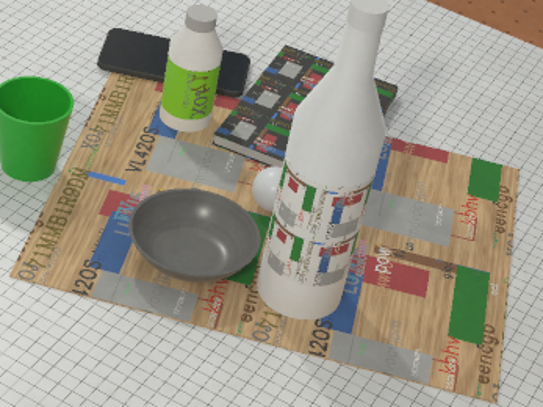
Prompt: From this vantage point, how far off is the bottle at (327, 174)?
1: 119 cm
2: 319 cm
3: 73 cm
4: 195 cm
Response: 1

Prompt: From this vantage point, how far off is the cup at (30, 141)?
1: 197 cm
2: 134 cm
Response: 2

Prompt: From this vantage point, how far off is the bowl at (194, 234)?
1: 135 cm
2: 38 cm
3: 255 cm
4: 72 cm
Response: 1

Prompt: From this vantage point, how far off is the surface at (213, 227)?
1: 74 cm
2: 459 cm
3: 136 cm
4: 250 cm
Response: 3

